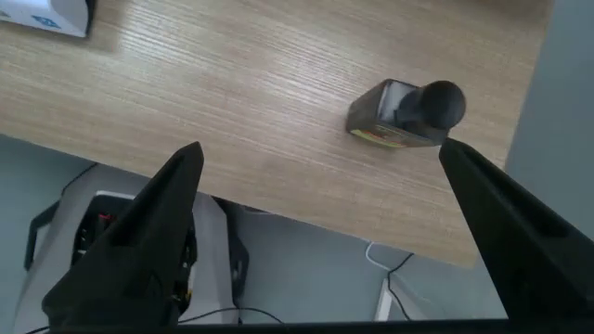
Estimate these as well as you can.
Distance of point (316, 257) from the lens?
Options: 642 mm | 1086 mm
1086 mm
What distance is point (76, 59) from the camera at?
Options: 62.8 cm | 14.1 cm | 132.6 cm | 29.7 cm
29.7 cm
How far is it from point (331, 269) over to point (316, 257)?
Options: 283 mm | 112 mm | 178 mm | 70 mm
70 mm
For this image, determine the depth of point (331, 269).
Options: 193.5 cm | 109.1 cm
109.1 cm
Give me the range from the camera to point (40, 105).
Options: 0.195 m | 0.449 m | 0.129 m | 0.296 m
0.296 m
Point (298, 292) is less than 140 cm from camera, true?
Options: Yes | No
Yes
